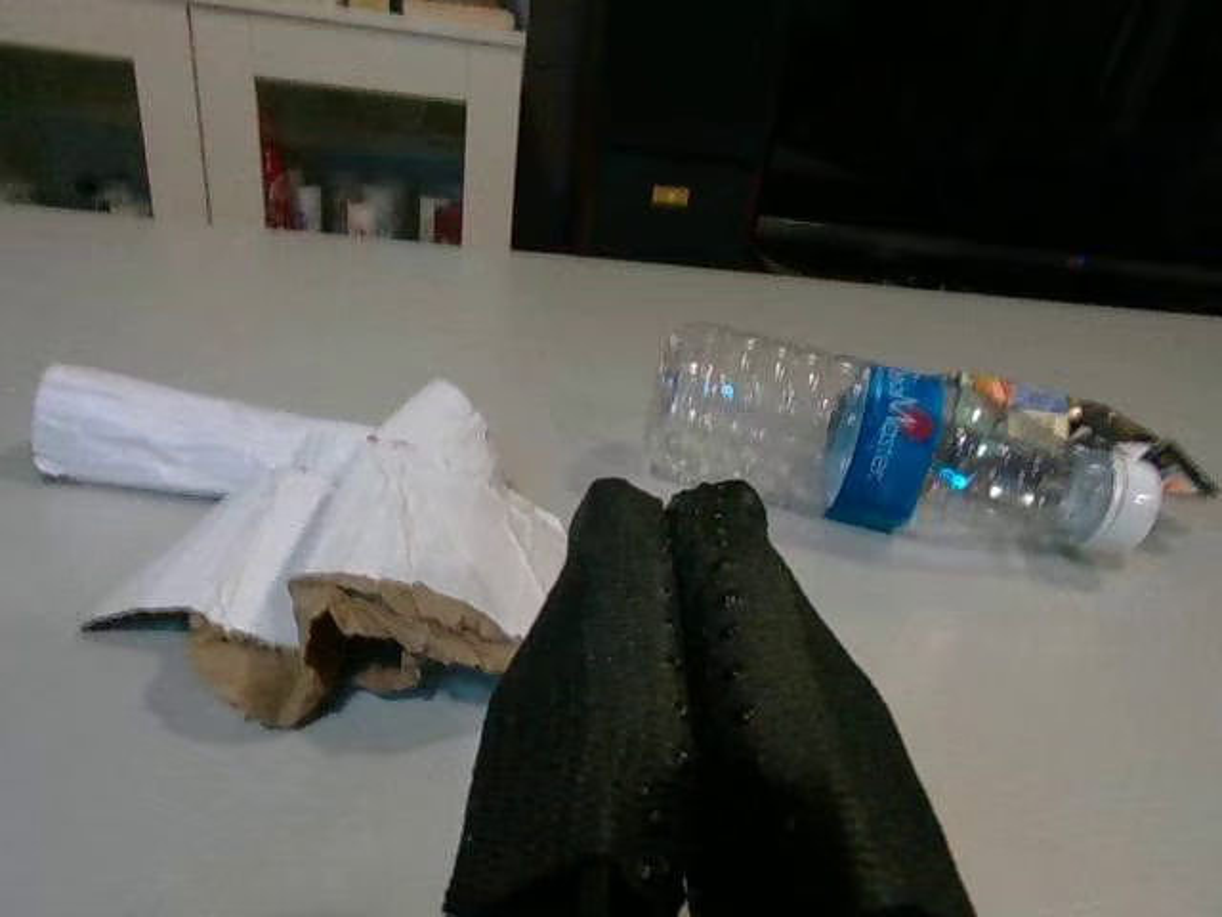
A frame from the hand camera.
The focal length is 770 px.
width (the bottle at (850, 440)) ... 48mm
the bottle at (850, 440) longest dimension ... 152mm
